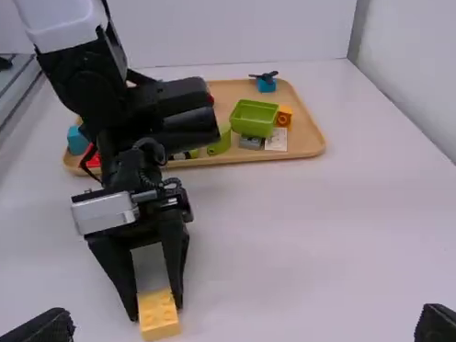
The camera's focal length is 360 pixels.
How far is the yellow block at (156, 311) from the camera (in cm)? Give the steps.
True span ~ 4.0 cm
Opposite edges: (152, 292), (162, 337)
Apparent span = sqrt((162 - 152)**2 + (337 - 292)**2) = 46 px
Depth = focal length * true span / apparent span = 360 * 4.0 / 46 = 31.3 cm
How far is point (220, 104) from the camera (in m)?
0.649
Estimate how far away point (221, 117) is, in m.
0.612
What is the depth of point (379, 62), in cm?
75.8
